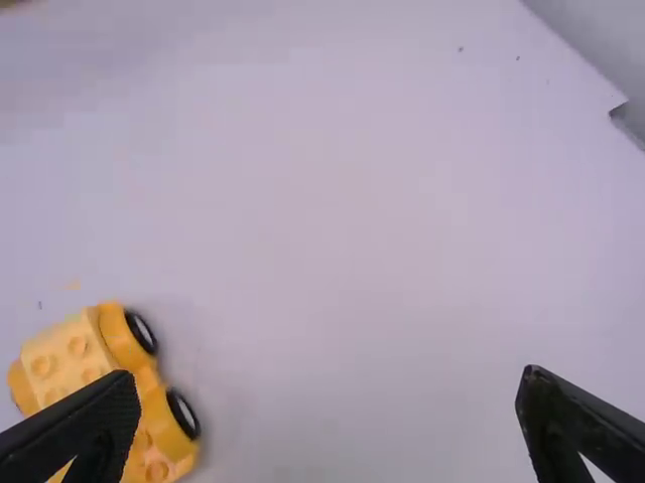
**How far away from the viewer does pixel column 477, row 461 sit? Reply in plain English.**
It's roughly 20.5 centimeters from the lens.

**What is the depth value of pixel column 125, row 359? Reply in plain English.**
That's 18.6 centimeters.

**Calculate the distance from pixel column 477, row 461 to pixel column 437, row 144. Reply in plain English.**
Approximately 20.1 centimeters.

